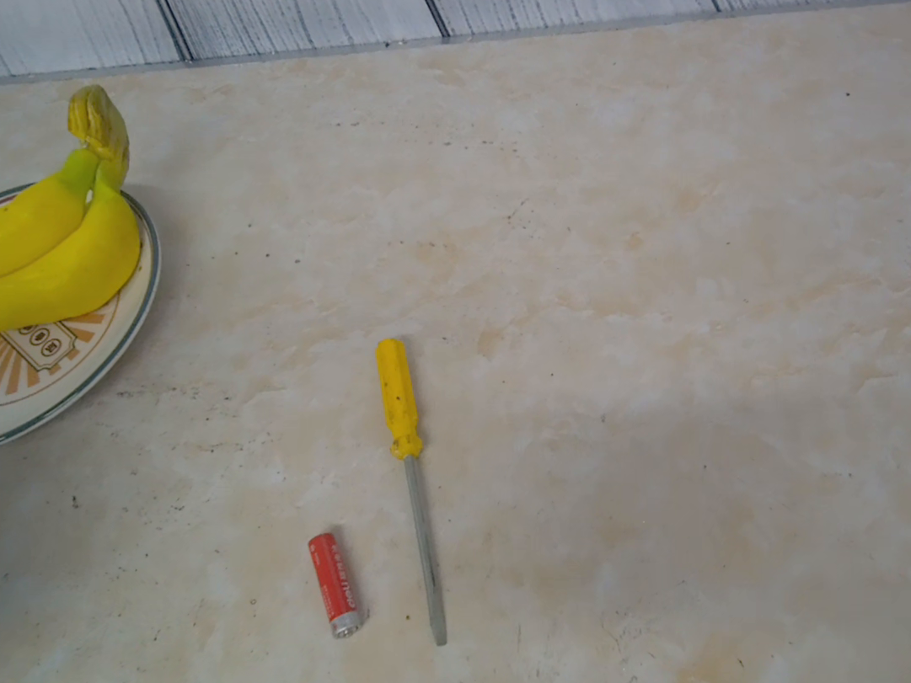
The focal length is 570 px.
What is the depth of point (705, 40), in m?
0.443
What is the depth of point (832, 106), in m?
0.401
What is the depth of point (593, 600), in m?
0.272
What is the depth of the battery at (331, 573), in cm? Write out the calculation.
Actual size ≈ 4.7 cm
Endpoints: (320, 534), (350, 634)
Size in the image = √((350 − 320)² + (634 − 534)²) = 104 px
Depth = focal length × actual size ÷ size in the image = 570 × 4.7 ÷ 104 = 25.8 cm
